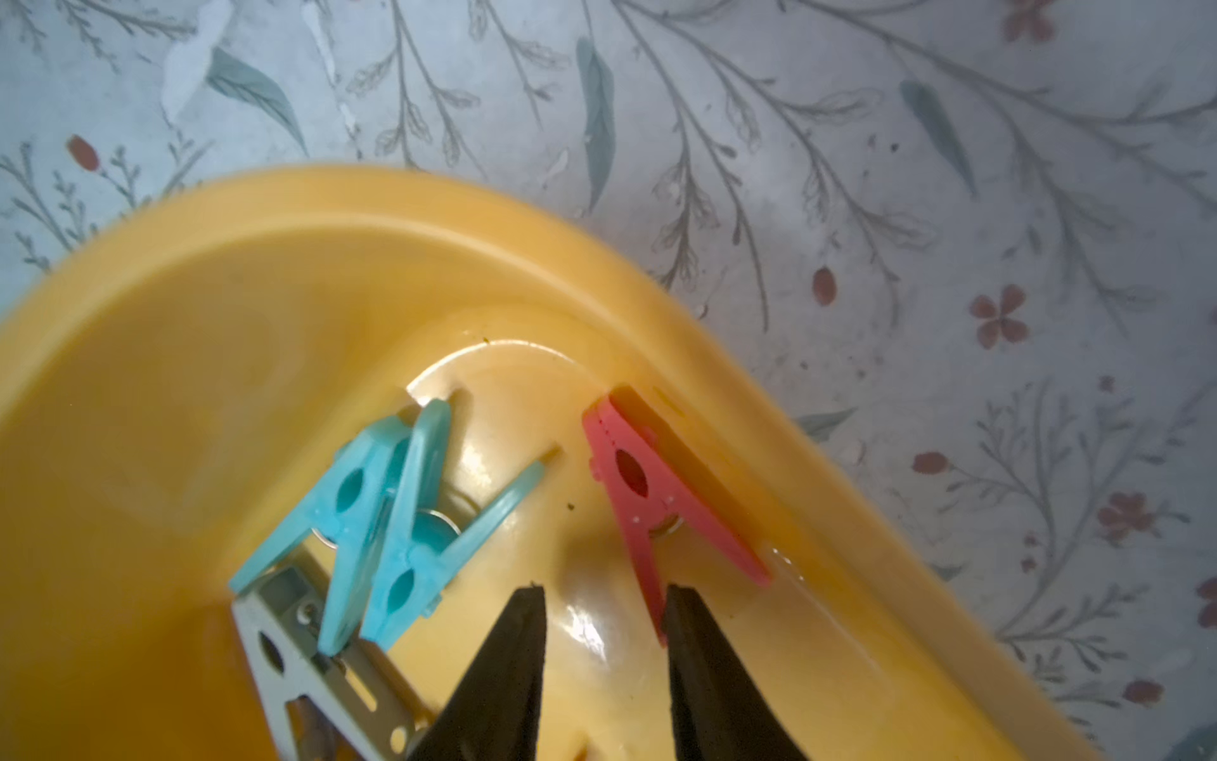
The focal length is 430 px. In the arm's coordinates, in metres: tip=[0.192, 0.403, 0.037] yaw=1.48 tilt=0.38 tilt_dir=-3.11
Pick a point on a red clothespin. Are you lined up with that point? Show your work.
Red clothespin: pixel (648, 501)
Going straight down, the gripper lands at: (608, 579)
Gap right in the picture ~ 0.009 m
Gap up in the picture ~ 0.023 m
Picture right, in the arm's axes = (cos(yaw), sin(yaw)) = (cos(1.48), sin(1.48)) = (0.091, 0.996)
Picture up, in the arm's axes = (-sin(yaw), cos(yaw)) = (-0.996, 0.091)
Move = gap right * picture right + gap up * picture up = 0.009 * (0.091, 0.996) + 0.023 * (-0.996, 0.091) = (-0.022, 0.011) m
New position = tip + move = (0.192, 0.403) + (-0.022, 0.011) = (0.170, 0.414) m
Distance to move = sqrt((-0.022)**2 + 0.011**2) = 0.025 m
Lined up (within 0.02 m)? 0.025 >= 0.02, so no
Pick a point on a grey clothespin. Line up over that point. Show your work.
Grey clothespin: pixel (309, 664)
Going straight down, the gripper lands at: (608, 579)
Gap right in the picture ~ -0.072 m
Gap up in the picture ~ -0.018 m
Picture right, in the arm's axes = (cos(yaw), sin(yaw)) = (cos(1.48), sin(1.48)) = (0.091, 0.996)
Picture up, in the arm's axes = (-sin(yaw), cos(yaw)) = (-0.996, 0.091)
Move = gap right * picture right + gap up * picture up = -0.072 * (0.091, 0.996) + (-0.018) * (-0.996, 0.091) = (0.011, -0.073) m
New position = tip + move = (0.192, 0.403) + (0.011, -0.073) = (0.203, 0.330) m
Distance to move = sqrt(0.011**2 + (-0.073)**2) = 0.074 m
Lined up already (within 0.02 m)? 0.074 >= 0.02, so no
